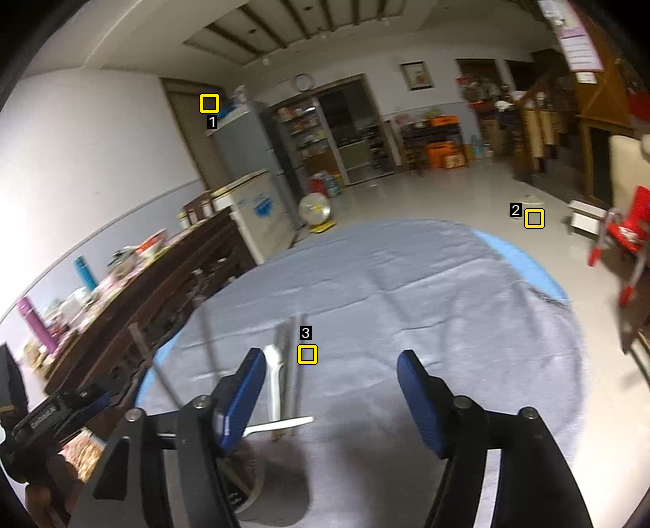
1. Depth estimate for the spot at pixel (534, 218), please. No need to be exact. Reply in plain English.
From the viewpoint of this photo, the spot at pixel (534, 218) is 59 inches away.
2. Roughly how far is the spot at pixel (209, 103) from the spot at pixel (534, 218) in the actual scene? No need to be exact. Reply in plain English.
The Euclidean distance from the spot at pixel (209, 103) to the spot at pixel (534, 218) measures 158 inches.
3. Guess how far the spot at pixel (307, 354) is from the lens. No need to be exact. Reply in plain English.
The range from the camera to the spot at pixel (307, 354) is 15 inches.
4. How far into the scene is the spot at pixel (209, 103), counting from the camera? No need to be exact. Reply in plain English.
The depth of the spot at pixel (209, 103) is 97 inches.
